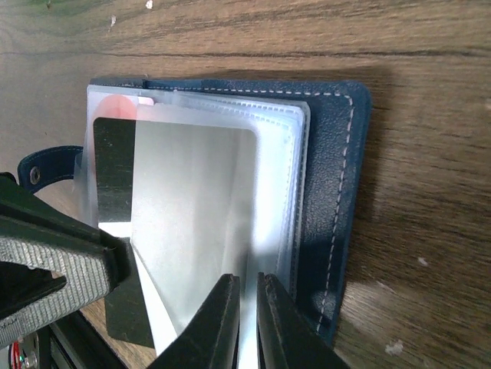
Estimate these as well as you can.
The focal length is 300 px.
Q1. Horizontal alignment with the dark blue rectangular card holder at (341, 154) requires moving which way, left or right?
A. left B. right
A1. B

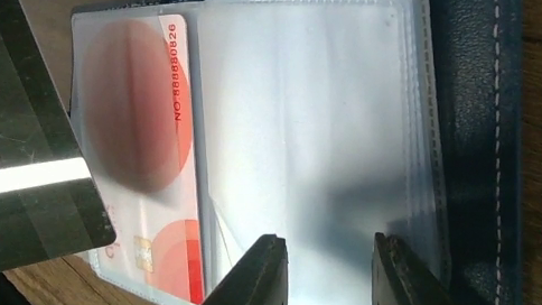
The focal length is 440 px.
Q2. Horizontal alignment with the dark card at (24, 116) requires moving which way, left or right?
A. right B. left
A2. B

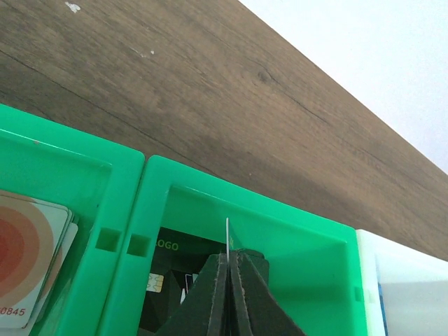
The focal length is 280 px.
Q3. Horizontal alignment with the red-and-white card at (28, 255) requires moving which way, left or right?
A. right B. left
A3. B

